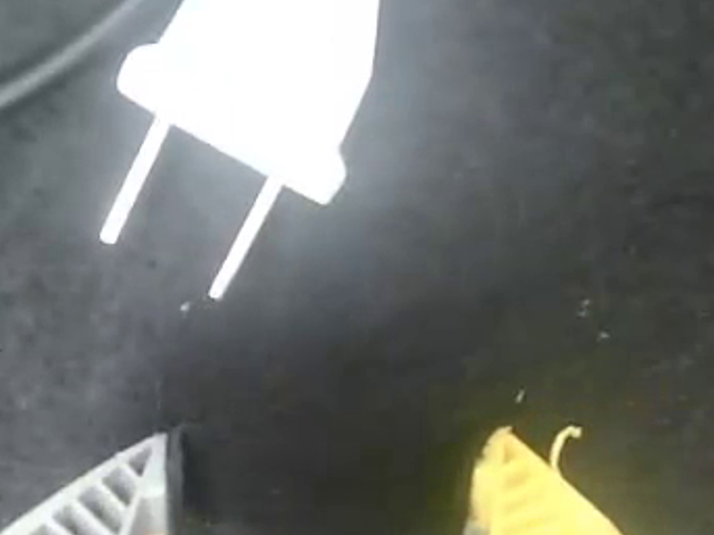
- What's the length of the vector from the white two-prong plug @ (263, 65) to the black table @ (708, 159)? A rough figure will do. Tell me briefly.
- Straight line: 52 mm.
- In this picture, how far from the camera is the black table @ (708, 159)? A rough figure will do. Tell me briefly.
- Somewhere near 110 mm.
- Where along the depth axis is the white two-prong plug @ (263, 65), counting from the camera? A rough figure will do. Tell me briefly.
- About 89 mm.
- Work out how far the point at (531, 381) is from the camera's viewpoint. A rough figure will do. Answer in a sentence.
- The depth is 116 mm.
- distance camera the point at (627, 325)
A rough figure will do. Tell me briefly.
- 115 mm.
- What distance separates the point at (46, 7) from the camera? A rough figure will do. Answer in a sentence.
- It's 96 mm away.
